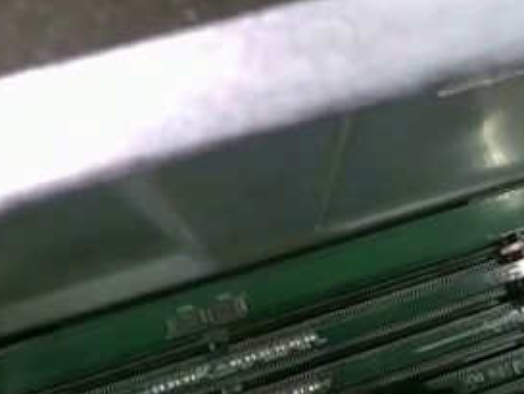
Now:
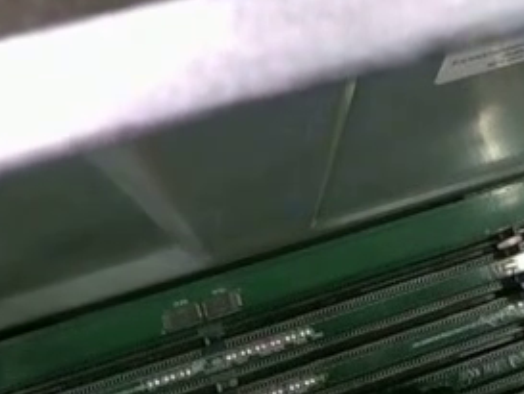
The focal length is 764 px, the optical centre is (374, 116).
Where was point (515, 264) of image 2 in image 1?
[518, 269]
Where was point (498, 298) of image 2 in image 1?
[501, 304]
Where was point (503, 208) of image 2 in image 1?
[507, 213]
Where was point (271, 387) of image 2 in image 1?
[276, 392]
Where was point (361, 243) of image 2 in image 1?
[365, 248]
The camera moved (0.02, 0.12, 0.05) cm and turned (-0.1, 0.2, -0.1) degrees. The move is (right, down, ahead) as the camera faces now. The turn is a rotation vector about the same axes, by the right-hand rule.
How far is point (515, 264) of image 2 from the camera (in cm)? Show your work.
In image 1: (518, 269)
Lens distortion: small
With the camera's turn undone = (518, 269) rotated by (0.1, -0.2, 0.1) degrees = (515, 268)
Parallax in y = 268 - 264 = 4 px, too small to triangulate
Depth by eye: about 17.7 cm
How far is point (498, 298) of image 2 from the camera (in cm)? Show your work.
In image 1: (501, 304)
Lens distortion: small
With the camera's turn undone = (501, 304) rotated by (0.1, -0.2, 0.1) degrees = (498, 303)
Parallax in y = 303 - 298 = 5 px, too small to triangulate
Depth by eye: about 17.6 cm
